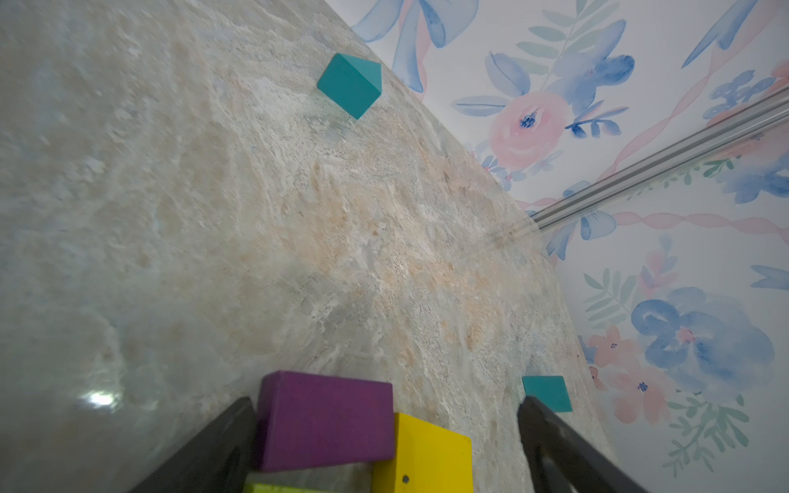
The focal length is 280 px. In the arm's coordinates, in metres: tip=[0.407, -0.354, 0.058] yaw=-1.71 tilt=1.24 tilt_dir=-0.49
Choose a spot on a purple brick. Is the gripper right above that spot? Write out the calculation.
Purple brick: at (324, 421)
Where the gripper would land: (344, 414)
Error right in the image ≈ -0.009 m
Error up in the image ≈ -0.002 m
Image right, in the arm's axes = (cos(yaw), sin(yaw)) = (cos(-1.71), sin(-1.71)) = (-0.139, -0.990)
Image up, in the arm's axes = (-sin(yaw), cos(yaw)) = (0.990, -0.139)
Move = error right × image right + error up × image up = -0.009 × (-0.139, -0.990) + (-0.002) × (0.990, -0.139) = (-0.001, 0.009) m
New position = tip + move = (0.407, -0.354) + (-0.001, 0.009) = (0.406, -0.345) m
Distance to move = √((-0.001)² + 0.009²) = 0.009 m
Lined up (within 0.02 m)? 0.009 < 0.02, so yes
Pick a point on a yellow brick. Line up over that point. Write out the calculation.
Yellow brick: at (422, 454)
Where the gripper would land: (344, 414)
Error right in the image ≈ 0.050 m
Error up in the image ≈ -0.011 m
Image right, in the arm's axes = (cos(yaw), sin(yaw)) = (cos(-1.71), sin(-1.71)) = (-0.139, -0.990)
Image up, in the arm's axes = (-sin(yaw), cos(yaw)) = (0.990, -0.139)
Move = error right × image right + error up × image up = 0.050 × (-0.139, -0.990) + (-0.011) × (0.990, -0.139) = (-0.018, -0.048) m
New position = tip + move = (0.407, -0.354) + (-0.018, -0.048) = (0.389, -0.402) m
Distance to move = √((-0.018)² + (-0.048)²) = 0.051 m
Lined up already (within 0.02 m)? 0.051 ≥ 0.02, so no
